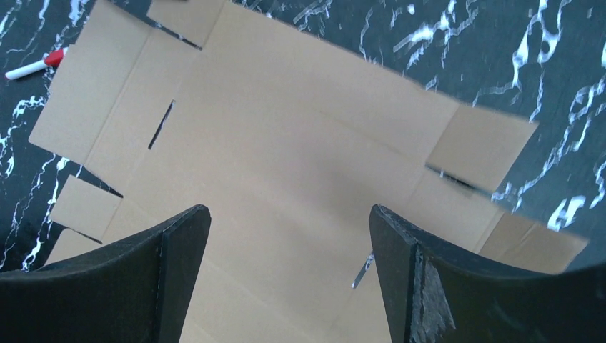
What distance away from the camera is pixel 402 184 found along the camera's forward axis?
0.26 m

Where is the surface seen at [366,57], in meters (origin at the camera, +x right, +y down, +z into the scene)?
(0.057, -0.106, 0.279)

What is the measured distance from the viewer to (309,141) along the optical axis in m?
0.29

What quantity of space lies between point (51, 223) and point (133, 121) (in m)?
0.17

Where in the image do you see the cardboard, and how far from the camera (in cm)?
[286, 128], 29.4 cm

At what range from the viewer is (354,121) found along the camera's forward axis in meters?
0.28

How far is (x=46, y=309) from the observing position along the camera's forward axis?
5.4 cm

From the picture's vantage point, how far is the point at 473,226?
246mm

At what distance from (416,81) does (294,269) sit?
7.82 inches

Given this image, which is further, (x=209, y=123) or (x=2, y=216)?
(x=2, y=216)

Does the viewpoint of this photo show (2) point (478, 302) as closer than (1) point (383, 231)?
Yes

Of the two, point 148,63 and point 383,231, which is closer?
point 383,231

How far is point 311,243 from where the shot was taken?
28.0 centimetres

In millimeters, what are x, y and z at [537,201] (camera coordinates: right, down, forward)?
(180, 21, 236)

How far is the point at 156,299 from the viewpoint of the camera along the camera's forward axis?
9.5cm

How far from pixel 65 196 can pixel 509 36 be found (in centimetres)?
48.4

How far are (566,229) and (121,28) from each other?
479 mm

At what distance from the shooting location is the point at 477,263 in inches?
3.03
